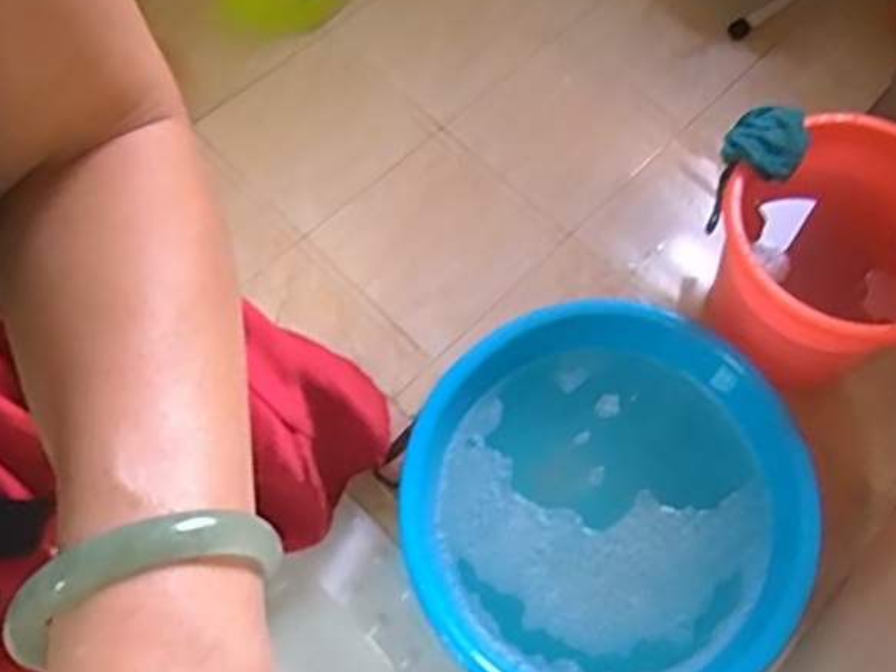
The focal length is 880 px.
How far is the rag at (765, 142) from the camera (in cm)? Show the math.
Edges: (721, 143), (809, 143)
Physical span ~ 11.3 cm
Span in the image = 809 - 721 = 88 px
Depth = focal length * physical span / span in the image = 880 * 11.3 / 88 = 113.0 cm
